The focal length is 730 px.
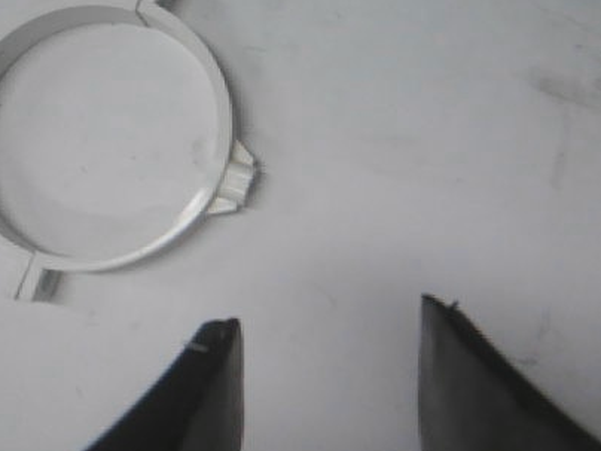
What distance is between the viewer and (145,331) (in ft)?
1.066

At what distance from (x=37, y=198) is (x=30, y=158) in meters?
0.019

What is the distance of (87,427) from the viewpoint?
0.322 m

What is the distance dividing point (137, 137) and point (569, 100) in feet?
0.641

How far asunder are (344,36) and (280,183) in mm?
74

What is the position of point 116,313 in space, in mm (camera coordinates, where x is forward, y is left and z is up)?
(326, 80, -38)

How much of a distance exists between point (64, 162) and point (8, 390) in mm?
100

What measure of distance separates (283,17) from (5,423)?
214 mm

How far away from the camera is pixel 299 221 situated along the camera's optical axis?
0.326 meters

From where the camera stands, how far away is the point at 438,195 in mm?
324

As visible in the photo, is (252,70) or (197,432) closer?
(197,432)

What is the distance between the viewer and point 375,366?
32.0cm

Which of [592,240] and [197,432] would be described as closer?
[197,432]

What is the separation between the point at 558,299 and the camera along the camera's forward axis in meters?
0.319

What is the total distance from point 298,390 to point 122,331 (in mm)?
80

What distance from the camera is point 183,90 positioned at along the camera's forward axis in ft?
1.091

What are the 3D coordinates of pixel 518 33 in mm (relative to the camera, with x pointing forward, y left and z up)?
(328, -100, 88)

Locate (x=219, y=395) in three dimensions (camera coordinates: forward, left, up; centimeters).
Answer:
(9.6, 1.0, -2.1)

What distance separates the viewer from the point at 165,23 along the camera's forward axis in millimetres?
323

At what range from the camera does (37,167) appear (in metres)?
0.332

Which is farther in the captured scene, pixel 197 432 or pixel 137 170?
pixel 137 170
